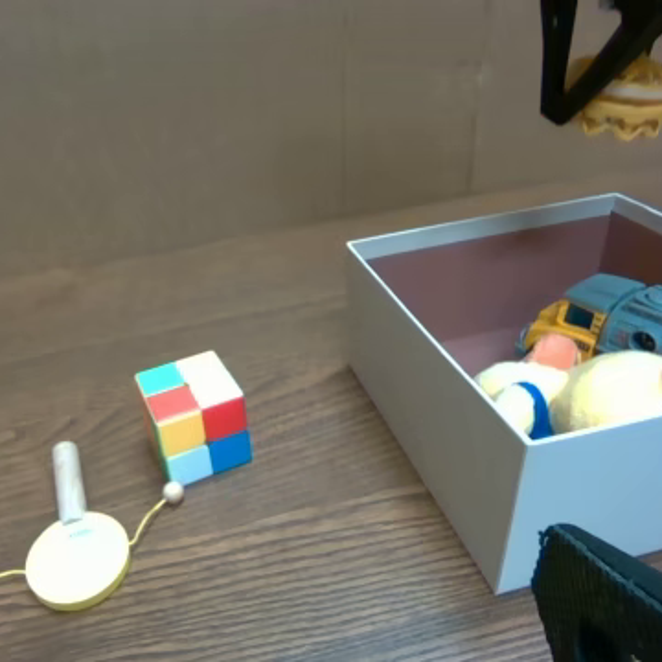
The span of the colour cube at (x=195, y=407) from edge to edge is 5.1 cm.
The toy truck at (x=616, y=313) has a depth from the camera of 32.3 cm.
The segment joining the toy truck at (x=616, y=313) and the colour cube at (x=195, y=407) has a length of 23.4 cm.
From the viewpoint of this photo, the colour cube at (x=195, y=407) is 31.5 cm away.
